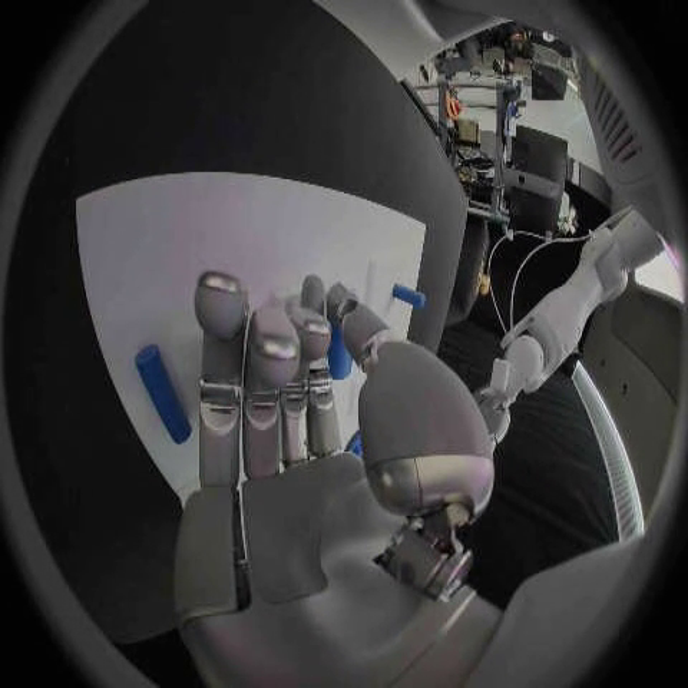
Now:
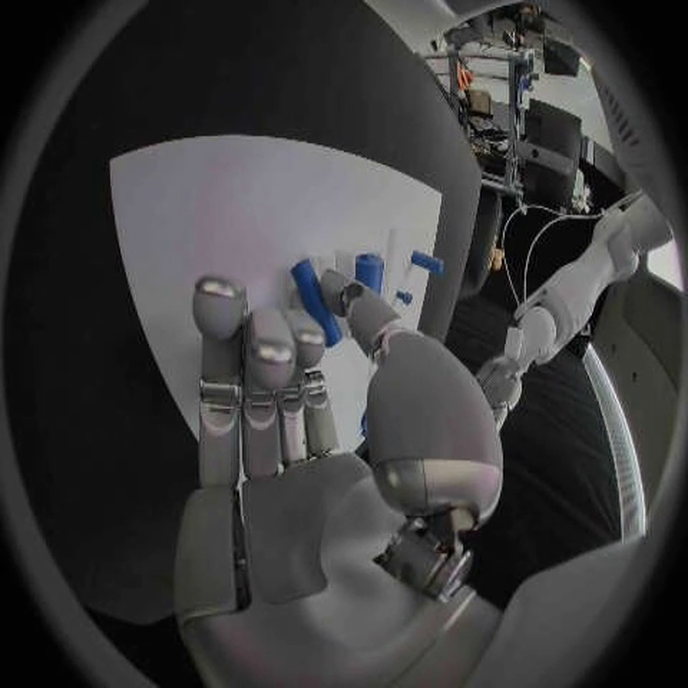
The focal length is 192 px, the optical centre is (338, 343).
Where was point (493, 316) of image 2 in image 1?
[481, 340]
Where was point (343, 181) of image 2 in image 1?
[320, 216]
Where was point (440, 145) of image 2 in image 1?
[425, 176]
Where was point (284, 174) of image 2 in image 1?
[258, 210]
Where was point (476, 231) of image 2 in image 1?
[463, 259]
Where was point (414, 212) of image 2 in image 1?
[397, 245]
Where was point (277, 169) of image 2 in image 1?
[250, 206]
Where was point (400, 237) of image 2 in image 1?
[381, 270]
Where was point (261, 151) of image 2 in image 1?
[234, 187]
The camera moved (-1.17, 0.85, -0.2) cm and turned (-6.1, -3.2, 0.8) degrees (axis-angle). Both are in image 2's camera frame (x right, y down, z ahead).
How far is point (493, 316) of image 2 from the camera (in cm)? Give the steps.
Same point in image 1: (481, 340)
Lens distortion: too large to triangulate
Depth ≈ 190.9 cm
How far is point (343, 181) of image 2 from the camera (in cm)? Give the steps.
Same point in image 1: (320, 216)
Lens distortion: too large to triangulate
Depth ≈ 13.2 cm
